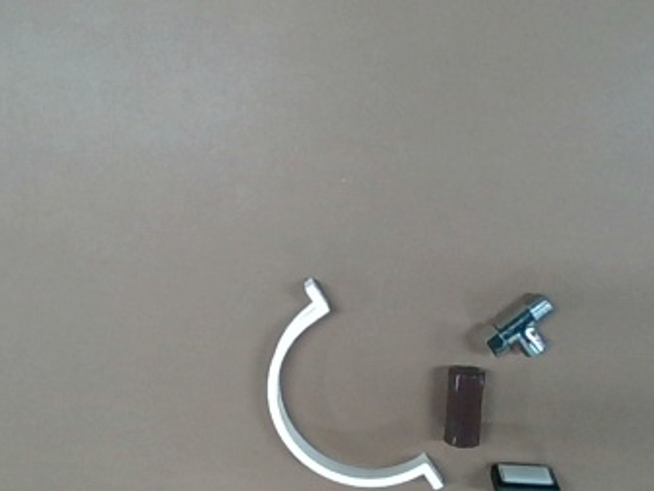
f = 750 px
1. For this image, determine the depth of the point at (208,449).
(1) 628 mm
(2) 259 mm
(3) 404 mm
(1) 628 mm
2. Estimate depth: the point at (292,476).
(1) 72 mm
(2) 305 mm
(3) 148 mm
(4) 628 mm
(4) 628 mm
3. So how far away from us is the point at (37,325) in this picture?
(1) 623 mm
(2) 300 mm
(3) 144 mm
(1) 623 mm
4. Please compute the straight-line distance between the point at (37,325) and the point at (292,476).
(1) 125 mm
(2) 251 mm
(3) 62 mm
(2) 251 mm
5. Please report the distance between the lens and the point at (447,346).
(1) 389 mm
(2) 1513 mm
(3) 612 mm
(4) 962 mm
(3) 612 mm
